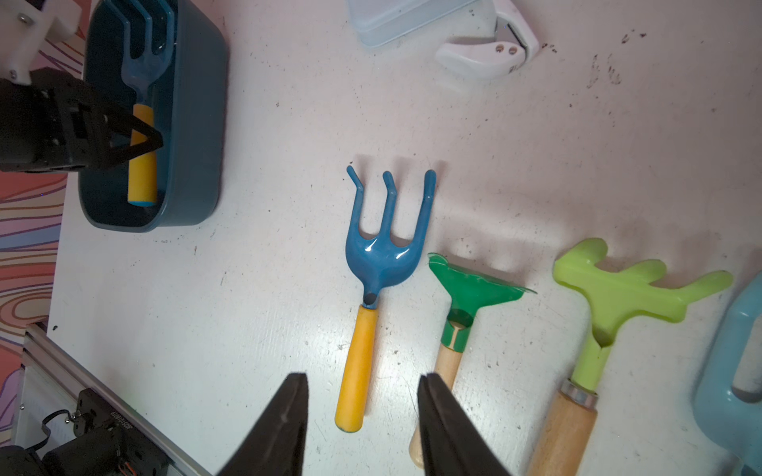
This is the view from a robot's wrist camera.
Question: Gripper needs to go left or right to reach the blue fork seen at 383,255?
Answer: Horizontally, the blue fork seen at 383,255 is offset from the gripper to the right.

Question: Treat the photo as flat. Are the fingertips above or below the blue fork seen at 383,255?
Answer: The fingertips appear below the blue fork seen at 383,255 in the photo.

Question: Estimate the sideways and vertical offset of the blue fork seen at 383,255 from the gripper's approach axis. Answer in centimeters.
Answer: Aligning the claw with the blue fork seen at 383,255 in the end effector's frame takes 1.2 cm right and 2.9 cm down.

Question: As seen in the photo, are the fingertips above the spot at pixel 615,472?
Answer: Yes.

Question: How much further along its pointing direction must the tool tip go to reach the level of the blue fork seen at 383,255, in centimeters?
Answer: Along the tool axis, the blue fork seen at 383,255 sits beyond the tool tip by 14.0 cm.

